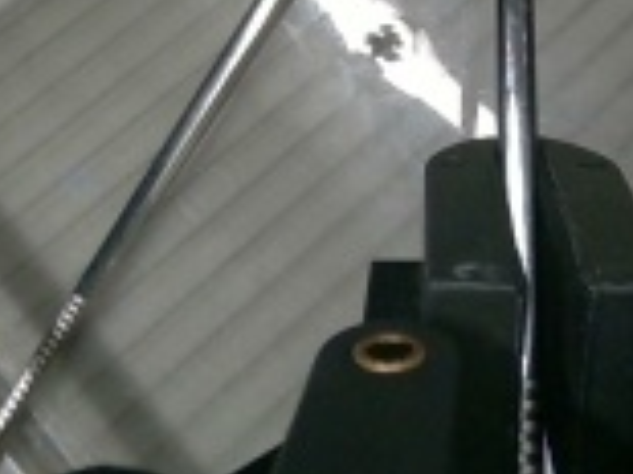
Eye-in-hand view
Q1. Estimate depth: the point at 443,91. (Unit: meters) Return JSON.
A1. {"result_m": 0.203}

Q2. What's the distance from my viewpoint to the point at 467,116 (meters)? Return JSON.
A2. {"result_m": 0.201}

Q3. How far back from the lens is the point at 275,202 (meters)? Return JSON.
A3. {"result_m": 0.203}

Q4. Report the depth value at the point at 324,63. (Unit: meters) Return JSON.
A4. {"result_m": 0.208}

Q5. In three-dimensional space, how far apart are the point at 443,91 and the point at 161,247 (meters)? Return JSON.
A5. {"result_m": 0.073}

